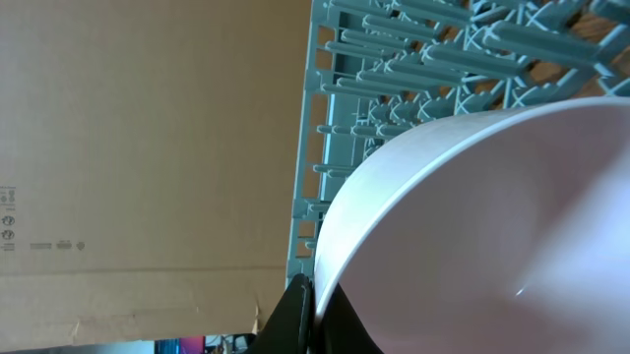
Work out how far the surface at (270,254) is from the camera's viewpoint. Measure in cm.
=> 65.9 cm
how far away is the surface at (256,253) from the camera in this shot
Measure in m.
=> 0.650 m
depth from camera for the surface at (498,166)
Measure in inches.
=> 4.5 in
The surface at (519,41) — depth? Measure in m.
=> 0.167 m
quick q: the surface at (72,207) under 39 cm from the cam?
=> Nope
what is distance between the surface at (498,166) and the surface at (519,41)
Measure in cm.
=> 9.5 cm
